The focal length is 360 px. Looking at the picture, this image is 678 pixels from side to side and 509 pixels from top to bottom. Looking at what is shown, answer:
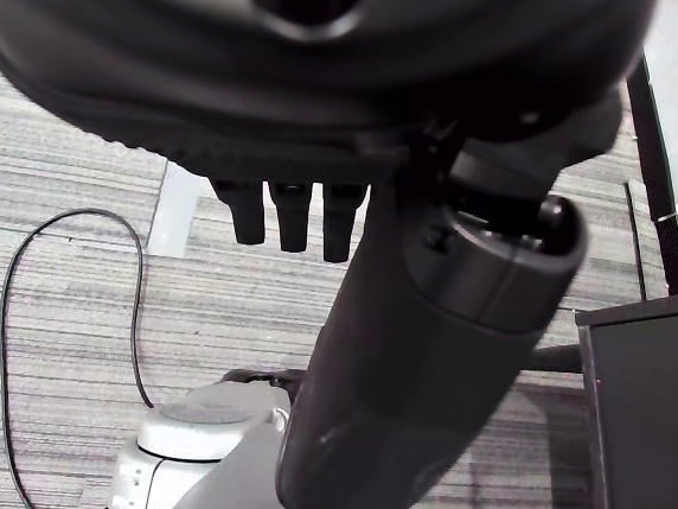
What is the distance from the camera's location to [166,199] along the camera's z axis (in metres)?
0.632

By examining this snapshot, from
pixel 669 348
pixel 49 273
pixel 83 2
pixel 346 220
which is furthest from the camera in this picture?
pixel 49 273

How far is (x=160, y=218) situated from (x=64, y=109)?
0.625 meters

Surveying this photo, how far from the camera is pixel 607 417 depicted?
1.194 ft

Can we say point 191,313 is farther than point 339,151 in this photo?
Yes

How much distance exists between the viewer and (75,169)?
2.018 feet

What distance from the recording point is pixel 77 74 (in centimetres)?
4.9

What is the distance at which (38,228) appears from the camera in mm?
571

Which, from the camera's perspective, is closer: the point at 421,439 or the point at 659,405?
the point at 421,439

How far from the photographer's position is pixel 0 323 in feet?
1.689

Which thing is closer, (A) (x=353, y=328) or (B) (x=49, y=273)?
(A) (x=353, y=328)

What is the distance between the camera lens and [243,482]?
143 mm

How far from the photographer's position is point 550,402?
656 mm

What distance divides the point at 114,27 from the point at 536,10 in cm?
5.0

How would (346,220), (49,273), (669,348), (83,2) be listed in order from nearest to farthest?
(83,2) → (346,220) → (669,348) → (49,273)

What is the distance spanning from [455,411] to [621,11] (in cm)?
6.7

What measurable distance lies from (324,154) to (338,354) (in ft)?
0.144

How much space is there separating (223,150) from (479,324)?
5.3cm

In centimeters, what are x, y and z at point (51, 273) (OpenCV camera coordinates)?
(-44.7, 3.0, 55.2)

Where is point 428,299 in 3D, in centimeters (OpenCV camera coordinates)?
(1.5, 0.8, 6.2)

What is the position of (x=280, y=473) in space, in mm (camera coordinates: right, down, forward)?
(-19, 71, 113)

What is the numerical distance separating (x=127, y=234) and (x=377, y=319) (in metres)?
0.640

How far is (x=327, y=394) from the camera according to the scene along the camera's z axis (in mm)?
85
